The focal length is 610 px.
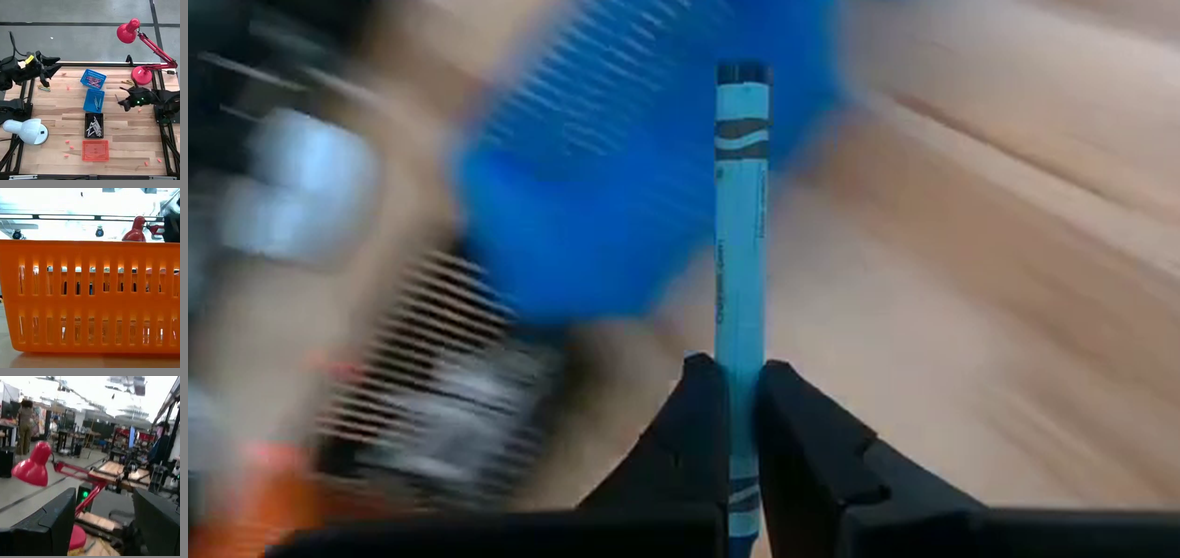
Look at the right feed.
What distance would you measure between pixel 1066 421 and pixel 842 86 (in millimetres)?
135

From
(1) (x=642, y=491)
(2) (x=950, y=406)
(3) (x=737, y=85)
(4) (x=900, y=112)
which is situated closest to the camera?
(1) (x=642, y=491)

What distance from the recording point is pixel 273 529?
0.314 metres

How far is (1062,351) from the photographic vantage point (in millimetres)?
168

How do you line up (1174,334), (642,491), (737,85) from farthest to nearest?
1. (1174,334)
2. (737,85)
3. (642,491)

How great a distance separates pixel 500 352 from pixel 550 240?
0.067m

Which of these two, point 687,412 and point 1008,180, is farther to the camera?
point 1008,180

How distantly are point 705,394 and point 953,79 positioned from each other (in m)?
0.176

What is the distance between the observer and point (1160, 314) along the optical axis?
15.7cm

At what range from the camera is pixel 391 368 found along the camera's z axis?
30.3 cm

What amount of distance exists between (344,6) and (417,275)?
377mm

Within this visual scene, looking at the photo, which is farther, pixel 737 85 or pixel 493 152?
pixel 493 152

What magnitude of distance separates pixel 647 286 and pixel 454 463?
14.0 cm

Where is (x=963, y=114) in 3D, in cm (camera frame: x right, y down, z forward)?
(9.6, -5.6, 20.5)

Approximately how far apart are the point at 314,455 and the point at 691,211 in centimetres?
22.8

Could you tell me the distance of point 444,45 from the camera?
469mm

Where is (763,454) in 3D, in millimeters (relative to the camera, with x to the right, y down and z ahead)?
(12, 25, 87)

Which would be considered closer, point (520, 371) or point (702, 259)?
point (702, 259)

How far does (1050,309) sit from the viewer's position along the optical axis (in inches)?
6.82

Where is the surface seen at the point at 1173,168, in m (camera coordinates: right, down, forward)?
(0.136, -0.031, 0.164)

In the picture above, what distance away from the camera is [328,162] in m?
0.482

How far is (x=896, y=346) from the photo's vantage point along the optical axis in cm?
19.7

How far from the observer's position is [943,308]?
0.192 meters
